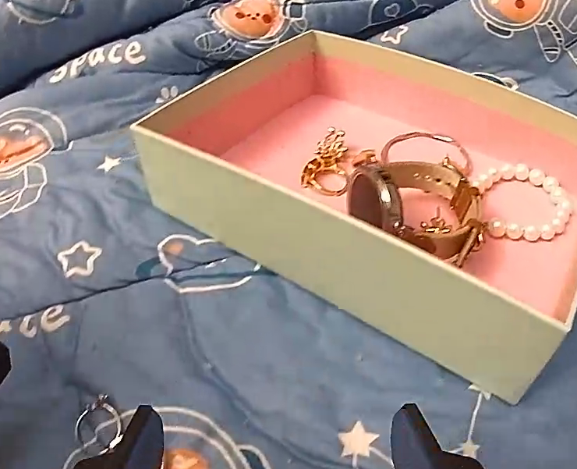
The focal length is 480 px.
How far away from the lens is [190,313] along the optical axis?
19.0 cm

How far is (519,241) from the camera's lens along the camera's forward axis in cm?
21.9

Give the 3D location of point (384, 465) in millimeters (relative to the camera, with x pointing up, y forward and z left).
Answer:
(-75, 142, -32)

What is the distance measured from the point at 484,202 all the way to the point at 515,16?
153mm

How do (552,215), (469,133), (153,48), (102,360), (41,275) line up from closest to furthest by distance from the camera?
1. (102,360)
2. (41,275)
3. (552,215)
4. (469,133)
5. (153,48)

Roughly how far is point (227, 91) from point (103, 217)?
95mm

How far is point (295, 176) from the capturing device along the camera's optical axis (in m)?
0.26

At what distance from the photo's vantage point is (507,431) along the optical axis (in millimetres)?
147

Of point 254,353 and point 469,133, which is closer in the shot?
point 254,353

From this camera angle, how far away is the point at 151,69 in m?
0.32

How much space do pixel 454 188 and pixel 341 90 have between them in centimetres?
12.2

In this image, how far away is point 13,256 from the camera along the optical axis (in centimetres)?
21.1

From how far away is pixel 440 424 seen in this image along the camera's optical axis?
5.96 inches

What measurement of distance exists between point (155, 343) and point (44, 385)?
0.05 metres

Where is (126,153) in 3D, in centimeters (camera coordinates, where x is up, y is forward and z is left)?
(4.9, 26.9, 9.4)

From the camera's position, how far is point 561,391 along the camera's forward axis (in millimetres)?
155

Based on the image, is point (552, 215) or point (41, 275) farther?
point (552, 215)
